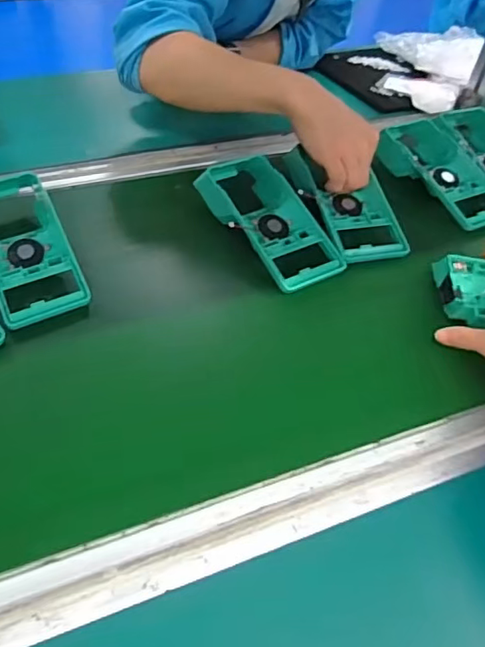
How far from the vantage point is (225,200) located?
1.835 ft

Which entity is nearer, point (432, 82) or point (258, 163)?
point (258, 163)

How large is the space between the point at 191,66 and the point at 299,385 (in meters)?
0.392

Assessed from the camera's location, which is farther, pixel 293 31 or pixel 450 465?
pixel 293 31

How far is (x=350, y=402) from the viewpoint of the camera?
62.3 cm

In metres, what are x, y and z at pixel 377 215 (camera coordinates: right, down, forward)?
(0.151, -0.124, 0.609)

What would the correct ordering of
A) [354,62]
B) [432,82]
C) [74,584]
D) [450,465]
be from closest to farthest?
[74,584], [450,465], [432,82], [354,62]

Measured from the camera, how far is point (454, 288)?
0.513 metres

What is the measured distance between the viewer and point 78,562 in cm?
35.6

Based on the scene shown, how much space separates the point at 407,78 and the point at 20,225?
68.9cm

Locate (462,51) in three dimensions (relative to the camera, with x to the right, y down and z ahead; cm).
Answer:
(38.1, -47.2, 89.7)

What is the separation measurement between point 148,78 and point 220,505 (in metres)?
0.491

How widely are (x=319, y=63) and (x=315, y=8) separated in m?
0.106

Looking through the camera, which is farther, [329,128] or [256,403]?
[256,403]

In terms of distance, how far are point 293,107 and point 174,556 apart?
44.0cm

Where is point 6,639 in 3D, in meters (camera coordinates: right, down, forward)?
(-0.135, 0.174, 0.325)

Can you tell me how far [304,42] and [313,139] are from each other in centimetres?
39.2

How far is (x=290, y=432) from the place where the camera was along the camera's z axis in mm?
633

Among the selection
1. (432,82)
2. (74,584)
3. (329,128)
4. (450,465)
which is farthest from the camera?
(432,82)

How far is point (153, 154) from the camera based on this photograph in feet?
2.175

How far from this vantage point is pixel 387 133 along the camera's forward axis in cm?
67.4

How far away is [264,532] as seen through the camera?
1.251ft

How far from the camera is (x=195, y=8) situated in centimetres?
61.0
